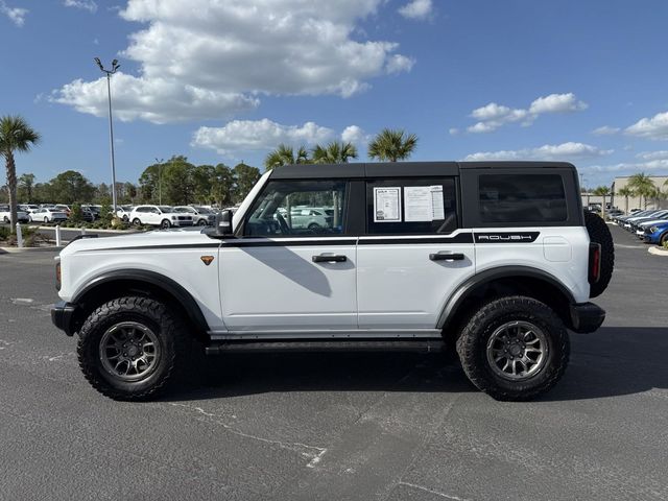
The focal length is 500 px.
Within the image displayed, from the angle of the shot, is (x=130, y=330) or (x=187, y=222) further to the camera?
(x=187, y=222)

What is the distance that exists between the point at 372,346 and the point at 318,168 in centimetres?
156

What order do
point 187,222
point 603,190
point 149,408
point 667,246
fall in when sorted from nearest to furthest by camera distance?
point 149,408, point 667,246, point 187,222, point 603,190

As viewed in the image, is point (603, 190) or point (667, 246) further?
point (603, 190)

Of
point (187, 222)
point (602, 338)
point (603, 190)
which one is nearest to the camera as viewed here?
point (602, 338)

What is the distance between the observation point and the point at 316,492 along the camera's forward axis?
2.85m

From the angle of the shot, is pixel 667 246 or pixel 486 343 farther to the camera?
pixel 667 246

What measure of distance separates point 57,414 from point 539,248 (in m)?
4.04

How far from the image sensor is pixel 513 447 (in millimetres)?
3369

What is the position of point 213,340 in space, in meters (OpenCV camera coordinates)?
(-1.03, 0.77, 4.26)

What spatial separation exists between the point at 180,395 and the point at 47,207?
2074 inches

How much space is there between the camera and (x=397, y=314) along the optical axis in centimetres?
416

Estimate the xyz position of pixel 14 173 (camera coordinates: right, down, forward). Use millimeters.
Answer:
(-15484, -3713, 24219)

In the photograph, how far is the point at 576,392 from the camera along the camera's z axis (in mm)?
4309

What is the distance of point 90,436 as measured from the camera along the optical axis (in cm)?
354

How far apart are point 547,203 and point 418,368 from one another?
78.6 inches

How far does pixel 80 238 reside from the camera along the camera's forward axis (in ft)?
14.9

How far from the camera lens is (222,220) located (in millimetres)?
3988

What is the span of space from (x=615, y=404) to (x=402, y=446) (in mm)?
1941

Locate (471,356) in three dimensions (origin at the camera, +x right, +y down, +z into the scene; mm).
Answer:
(1112, 858, 4055)

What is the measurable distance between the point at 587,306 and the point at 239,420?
2.93m

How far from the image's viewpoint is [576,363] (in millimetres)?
5082

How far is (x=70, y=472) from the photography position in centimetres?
306
